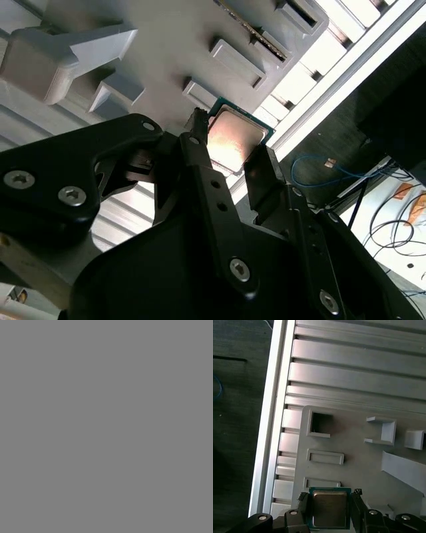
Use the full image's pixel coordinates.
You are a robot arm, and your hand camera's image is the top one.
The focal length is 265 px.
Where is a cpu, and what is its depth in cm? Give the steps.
Position in the image: (233, 137)
Edges: (215, 164), (247, 112)
Apparent size = √((247 - 215)² + (164 - 112)²) = 61 px
Physical size ≈ 3.6 cm
Depth = focal length · physical size / apparent size = 265 · 3.6 / 61 = 15.6 cm
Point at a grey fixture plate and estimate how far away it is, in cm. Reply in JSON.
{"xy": [165, 47], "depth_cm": 25.5}
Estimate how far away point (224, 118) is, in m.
0.147
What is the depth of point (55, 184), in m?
0.068
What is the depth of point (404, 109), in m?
1.015
